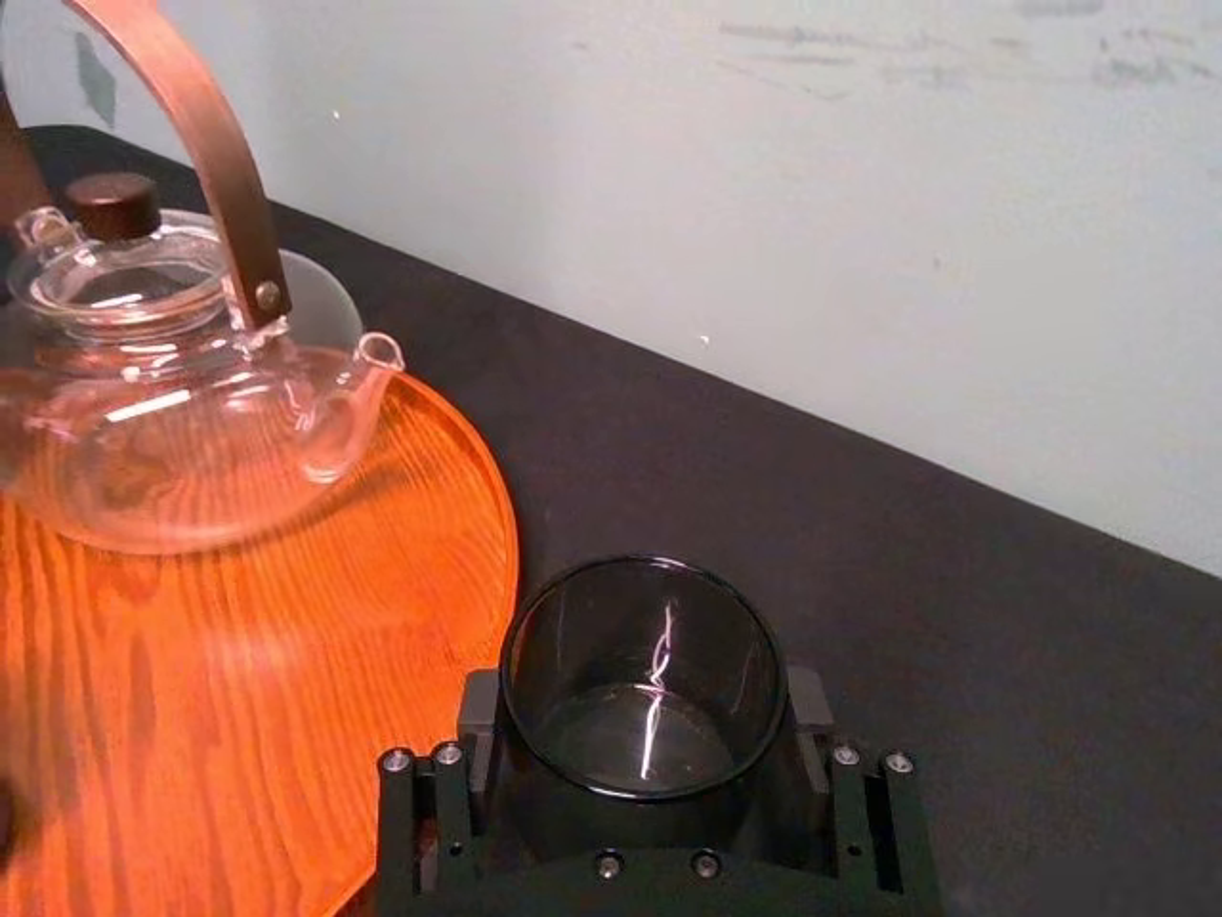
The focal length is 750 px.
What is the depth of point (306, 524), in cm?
30.0
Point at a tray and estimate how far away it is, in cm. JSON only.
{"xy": [201, 705], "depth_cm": 23.7}
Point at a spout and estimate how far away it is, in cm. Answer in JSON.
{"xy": [346, 415], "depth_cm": 26.9}
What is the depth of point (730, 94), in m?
0.329
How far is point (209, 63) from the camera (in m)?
0.557
